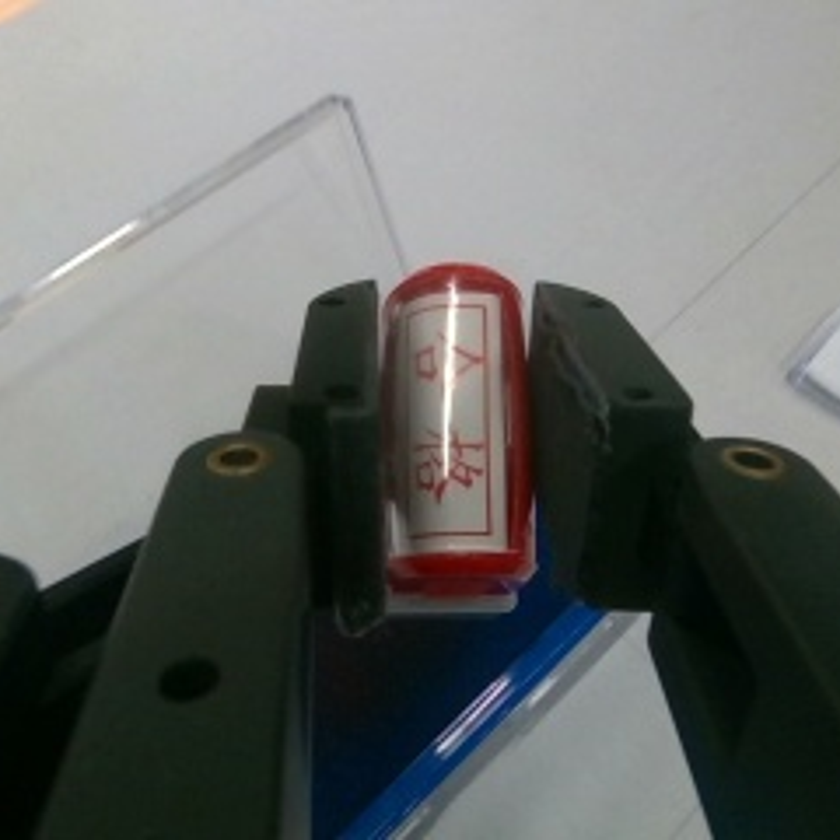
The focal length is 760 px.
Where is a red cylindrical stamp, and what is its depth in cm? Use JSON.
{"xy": [456, 404], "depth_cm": 10.4}
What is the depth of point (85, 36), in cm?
32.1
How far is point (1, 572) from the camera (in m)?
0.07
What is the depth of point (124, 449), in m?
0.23
